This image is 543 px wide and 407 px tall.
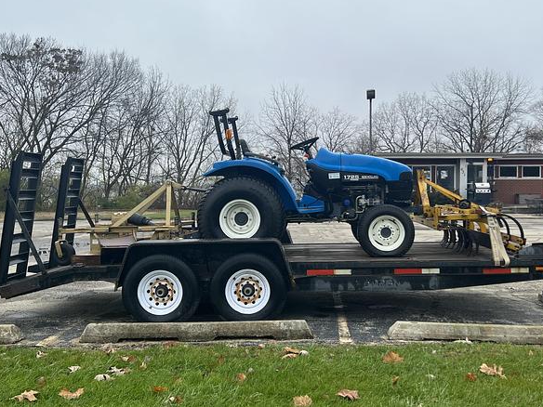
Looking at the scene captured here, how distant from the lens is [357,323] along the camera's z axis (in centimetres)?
627

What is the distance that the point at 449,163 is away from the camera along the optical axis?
33.3 meters

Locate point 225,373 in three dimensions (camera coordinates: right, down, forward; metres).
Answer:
(-0.36, 1.32, 4.15)

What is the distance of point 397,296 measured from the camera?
797 cm

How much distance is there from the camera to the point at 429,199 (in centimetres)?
705

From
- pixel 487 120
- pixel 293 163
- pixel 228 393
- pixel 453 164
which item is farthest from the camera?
pixel 487 120

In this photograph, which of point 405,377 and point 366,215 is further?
point 366,215

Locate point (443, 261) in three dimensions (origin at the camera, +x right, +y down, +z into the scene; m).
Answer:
(2.01, 0.68, 6.12)

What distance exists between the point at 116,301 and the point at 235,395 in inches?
194

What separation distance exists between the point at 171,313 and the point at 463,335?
316cm

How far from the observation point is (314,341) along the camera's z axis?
5.30 meters

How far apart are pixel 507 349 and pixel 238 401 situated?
260 cm

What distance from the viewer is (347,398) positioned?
358cm

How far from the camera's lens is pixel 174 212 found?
780 cm

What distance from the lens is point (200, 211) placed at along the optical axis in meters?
6.42

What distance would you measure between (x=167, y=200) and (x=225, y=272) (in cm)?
142

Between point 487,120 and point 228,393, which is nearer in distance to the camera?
point 228,393

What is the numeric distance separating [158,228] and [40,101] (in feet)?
124

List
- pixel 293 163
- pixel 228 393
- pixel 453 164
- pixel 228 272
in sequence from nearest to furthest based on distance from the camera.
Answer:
pixel 228 393 → pixel 228 272 → pixel 453 164 → pixel 293 163

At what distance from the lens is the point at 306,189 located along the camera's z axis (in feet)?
23.4

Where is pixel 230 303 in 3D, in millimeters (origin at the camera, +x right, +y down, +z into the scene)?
(-472, 1142, 6089)

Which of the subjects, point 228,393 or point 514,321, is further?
point 514,321

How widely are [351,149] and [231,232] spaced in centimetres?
4139
